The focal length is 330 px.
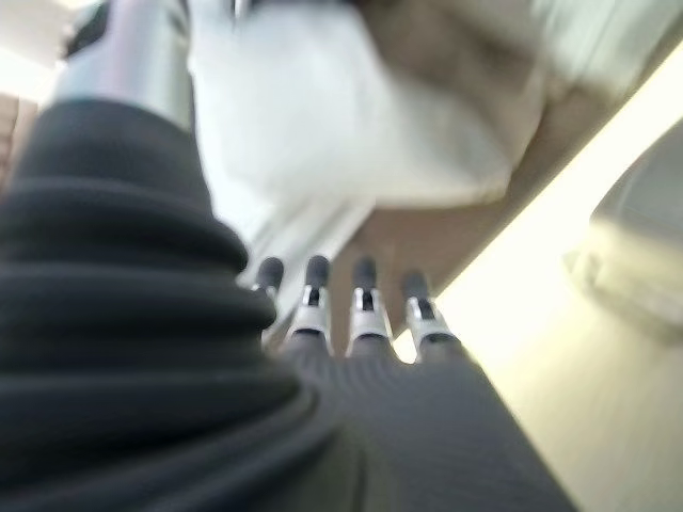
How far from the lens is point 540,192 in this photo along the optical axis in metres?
0.460

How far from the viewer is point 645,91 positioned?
451 millimetres

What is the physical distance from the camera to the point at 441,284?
460mm

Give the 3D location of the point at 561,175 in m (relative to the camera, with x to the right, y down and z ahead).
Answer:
(0.329, -0.082, 0.459)

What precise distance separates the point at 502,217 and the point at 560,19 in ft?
0.742

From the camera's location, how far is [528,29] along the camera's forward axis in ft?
1.120

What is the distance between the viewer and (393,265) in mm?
494

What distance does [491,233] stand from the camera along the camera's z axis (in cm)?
45.6

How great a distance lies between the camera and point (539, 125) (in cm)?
41.1

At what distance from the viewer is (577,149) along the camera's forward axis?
17.39 inches

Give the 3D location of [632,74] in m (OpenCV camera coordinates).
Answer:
(0.375, -0.193, 0.406)

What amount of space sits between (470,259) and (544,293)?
16.8 cm

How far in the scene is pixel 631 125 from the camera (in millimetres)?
466

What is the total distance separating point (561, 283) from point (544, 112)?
0.266 metres

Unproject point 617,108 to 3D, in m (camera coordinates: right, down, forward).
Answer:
(0.375, -0.160, 0.427)
